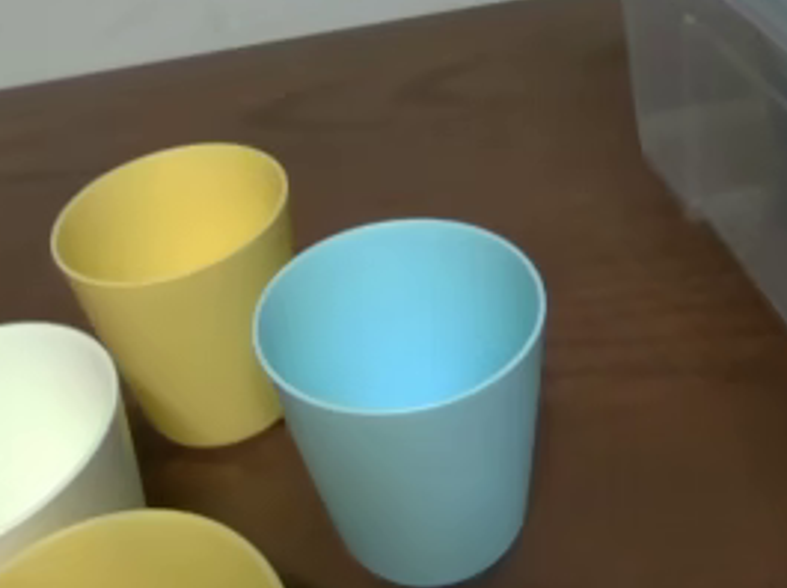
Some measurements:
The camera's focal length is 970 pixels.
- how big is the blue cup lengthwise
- Probably 4.0 in.
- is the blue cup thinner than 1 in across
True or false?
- False.
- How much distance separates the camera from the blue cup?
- Close to 11.9 in.
